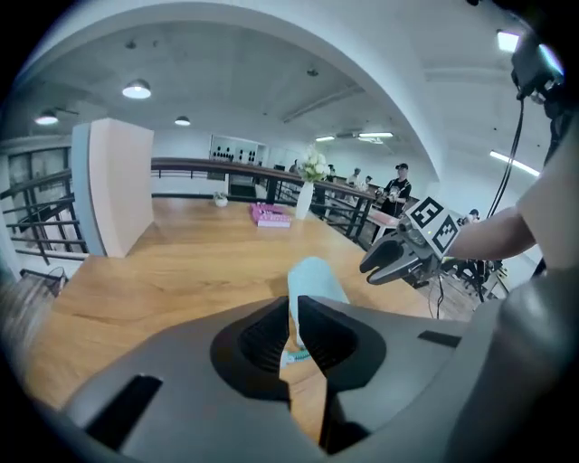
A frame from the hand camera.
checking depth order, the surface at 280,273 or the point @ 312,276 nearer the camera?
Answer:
The point @ 312,276 is the nearer one.
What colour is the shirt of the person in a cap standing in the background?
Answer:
The person's shirt is black.
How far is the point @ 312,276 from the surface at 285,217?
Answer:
Estimated: 40.4 centimeters.
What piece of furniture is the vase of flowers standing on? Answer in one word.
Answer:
Table
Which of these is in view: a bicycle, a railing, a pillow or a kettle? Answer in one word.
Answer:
Railing
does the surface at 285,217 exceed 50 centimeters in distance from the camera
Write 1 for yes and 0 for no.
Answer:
1
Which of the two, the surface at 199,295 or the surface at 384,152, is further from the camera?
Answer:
The surface at 384,152.
